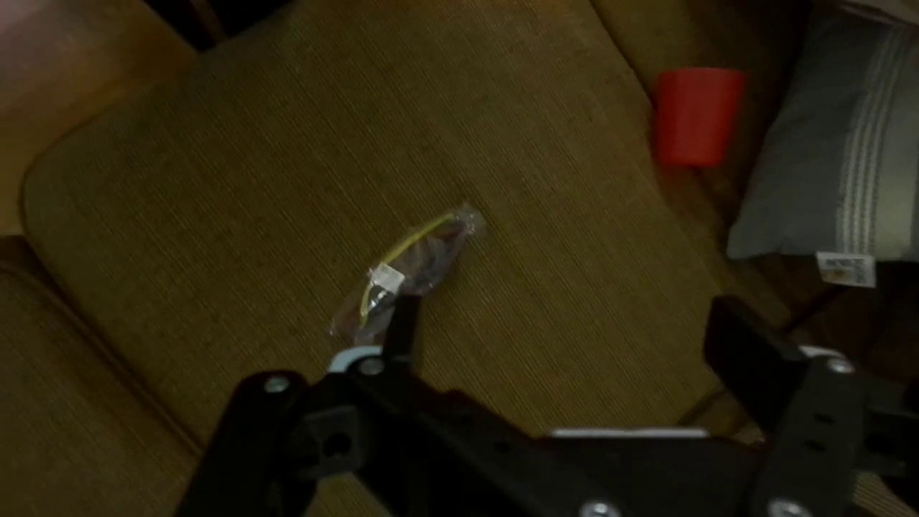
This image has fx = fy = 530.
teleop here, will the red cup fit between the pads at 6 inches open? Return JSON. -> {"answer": true}
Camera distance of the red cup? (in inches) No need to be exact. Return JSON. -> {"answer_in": 19}
